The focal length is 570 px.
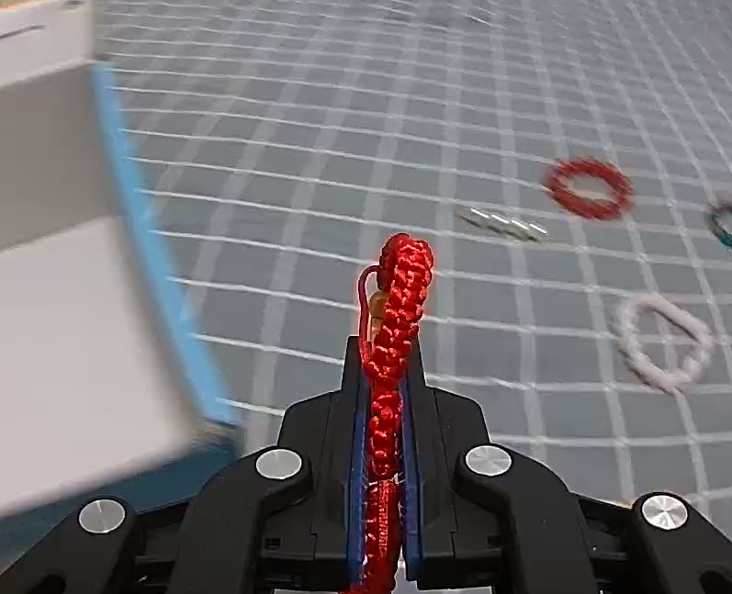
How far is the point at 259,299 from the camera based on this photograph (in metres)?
0.331

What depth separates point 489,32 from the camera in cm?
63.0

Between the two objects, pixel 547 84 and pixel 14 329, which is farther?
pixel 547 84

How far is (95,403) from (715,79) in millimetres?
806

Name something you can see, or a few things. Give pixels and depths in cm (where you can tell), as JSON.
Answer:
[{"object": "red braided bracelet", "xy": [398, 345]}, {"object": "checked bed", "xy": [338, 61], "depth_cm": 54.2}]

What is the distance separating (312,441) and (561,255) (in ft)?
1.068

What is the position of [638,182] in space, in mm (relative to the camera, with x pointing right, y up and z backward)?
(239, 95, -446)

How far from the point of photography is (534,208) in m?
0.407

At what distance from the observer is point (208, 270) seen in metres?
0.341

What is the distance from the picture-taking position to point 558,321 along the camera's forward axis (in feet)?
1.107

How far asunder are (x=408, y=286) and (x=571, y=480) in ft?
0.693

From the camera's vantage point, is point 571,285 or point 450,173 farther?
point 450,173

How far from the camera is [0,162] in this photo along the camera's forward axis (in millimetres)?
279

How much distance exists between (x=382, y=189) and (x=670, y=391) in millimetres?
244

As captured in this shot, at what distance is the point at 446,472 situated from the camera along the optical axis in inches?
3.12

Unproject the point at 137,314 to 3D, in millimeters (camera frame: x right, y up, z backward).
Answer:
(-133, -13, -311)

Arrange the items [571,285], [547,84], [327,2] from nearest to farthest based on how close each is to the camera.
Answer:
[571,285]
[547,84]
[327,2]

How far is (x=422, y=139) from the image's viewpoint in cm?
45.7
